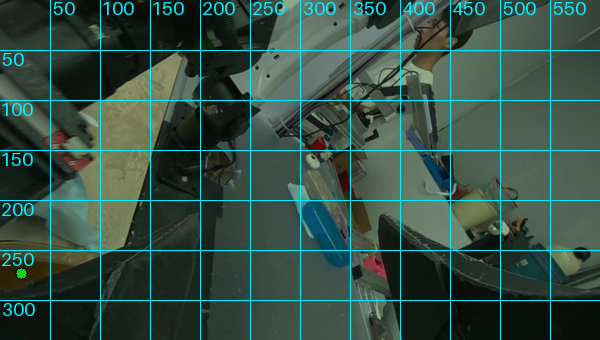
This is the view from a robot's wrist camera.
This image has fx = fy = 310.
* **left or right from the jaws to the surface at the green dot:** left
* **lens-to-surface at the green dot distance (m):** 0.252
